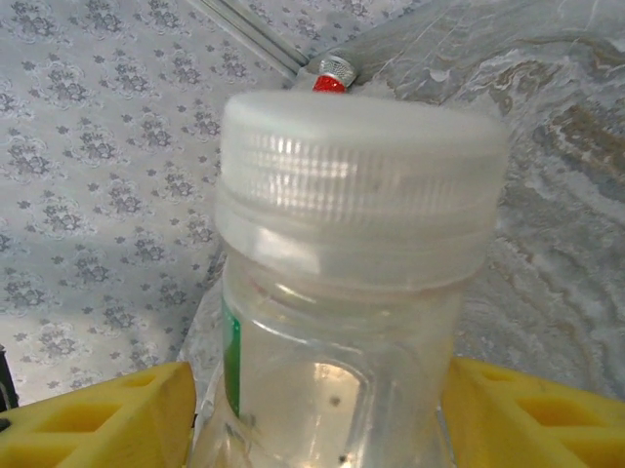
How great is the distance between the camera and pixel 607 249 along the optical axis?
0.220 m

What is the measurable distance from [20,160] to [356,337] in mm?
602

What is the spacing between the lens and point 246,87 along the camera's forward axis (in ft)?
2.222

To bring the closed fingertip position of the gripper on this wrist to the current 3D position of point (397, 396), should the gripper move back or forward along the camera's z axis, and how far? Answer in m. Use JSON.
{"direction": "back", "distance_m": 0.018}

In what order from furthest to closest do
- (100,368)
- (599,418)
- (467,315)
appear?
(100,368), (467,315), (599,418)

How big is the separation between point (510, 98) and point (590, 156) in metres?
0.091

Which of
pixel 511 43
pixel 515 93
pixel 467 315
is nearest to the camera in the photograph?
pixel 467 315

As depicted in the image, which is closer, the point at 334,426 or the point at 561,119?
the point at 334,426

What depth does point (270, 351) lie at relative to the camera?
73mm

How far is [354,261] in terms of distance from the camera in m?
0.065

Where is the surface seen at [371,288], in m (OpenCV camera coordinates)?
(0.010, 0.009, 0.066)

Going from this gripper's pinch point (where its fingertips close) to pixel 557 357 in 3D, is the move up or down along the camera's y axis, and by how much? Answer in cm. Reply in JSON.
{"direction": "down", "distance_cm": 3.6}

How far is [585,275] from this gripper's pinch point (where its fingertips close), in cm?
20.7

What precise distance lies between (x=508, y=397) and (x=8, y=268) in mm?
627

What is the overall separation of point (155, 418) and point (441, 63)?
0.418 meters

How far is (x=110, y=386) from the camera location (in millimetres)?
76

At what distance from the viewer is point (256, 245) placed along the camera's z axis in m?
0.069

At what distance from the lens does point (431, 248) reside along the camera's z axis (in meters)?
0.067

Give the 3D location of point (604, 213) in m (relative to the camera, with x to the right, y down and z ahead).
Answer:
(0.176, -0.013, 0.229)

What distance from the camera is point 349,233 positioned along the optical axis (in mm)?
64

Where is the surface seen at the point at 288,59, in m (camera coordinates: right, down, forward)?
(-0.046, -0.319, 0.693)

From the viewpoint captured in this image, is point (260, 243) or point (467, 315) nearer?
point (260, 243)

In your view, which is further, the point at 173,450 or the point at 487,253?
the point at 487,253

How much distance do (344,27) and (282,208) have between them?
608 millimetres

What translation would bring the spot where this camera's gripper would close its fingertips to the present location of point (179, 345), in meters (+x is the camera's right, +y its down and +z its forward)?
(-0.234, 0.157, 0.564)

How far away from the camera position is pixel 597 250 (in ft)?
0.734

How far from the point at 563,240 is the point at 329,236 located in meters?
0.235
